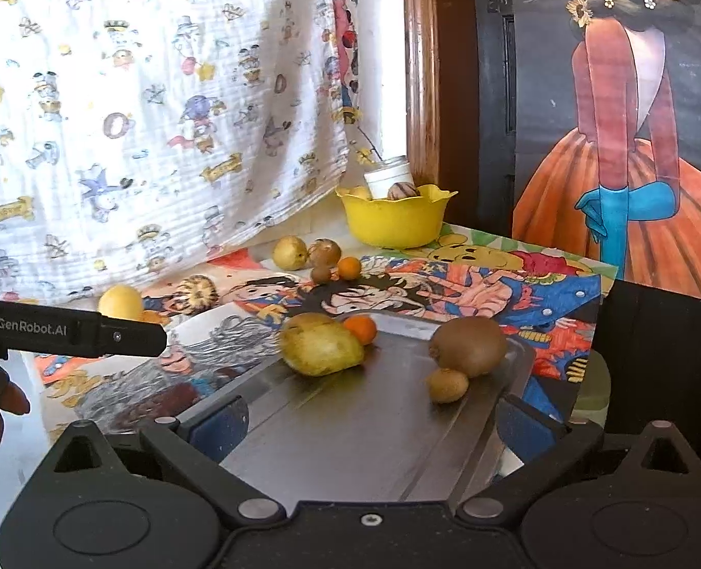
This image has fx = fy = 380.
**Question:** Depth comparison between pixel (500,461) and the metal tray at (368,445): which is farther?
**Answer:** the metal tray at (368,445)

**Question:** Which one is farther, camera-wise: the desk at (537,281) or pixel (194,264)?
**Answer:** pixel (194,264)

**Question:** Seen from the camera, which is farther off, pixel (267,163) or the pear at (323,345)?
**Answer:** pixel (267,163)

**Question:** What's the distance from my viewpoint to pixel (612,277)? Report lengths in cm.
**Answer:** 50.7 cm

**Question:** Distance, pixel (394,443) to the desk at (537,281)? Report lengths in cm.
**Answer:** 29.6 cm

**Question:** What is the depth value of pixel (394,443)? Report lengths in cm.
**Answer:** 22.9 cm

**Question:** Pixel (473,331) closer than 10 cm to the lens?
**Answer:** no

